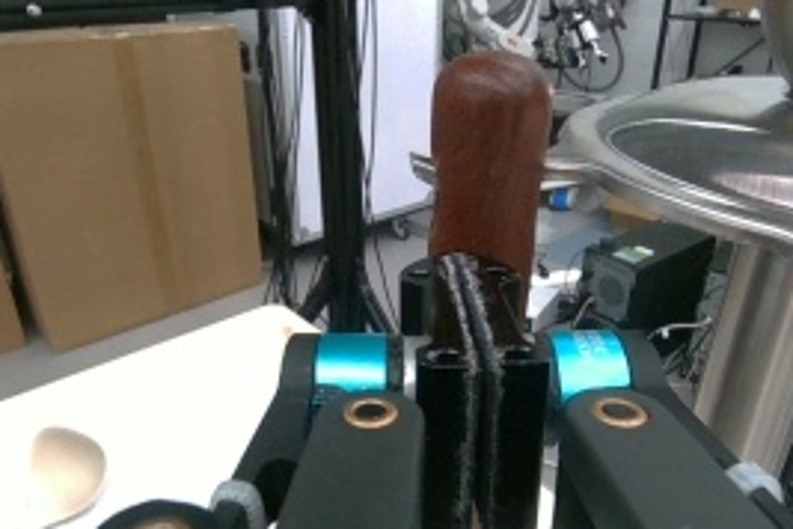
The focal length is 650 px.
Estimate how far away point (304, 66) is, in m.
1.68
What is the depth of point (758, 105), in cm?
10.4
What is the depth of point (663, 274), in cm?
170.8
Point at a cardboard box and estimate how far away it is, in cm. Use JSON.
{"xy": [108, 105], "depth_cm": 183.4}
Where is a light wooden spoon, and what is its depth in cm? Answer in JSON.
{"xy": [69, 459], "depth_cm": 55.3}
